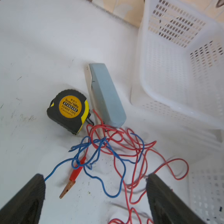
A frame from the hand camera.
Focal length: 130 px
The TCP, moving up or down in the tool frame to center on the grey-blue bar near (x=105, y=93), needs to go 3 millimeters up.
Looking down the gripper's axis, the fingertips are behind the tape measure near (x=70, y=107) by 151 millimeters.
The approach-axis offset between the TCP and the grey-blue bar near (x=105, y=93) is 166 millimeters.
With the gripper as reference, the red clip near (x=77, y=171) sits to the left.
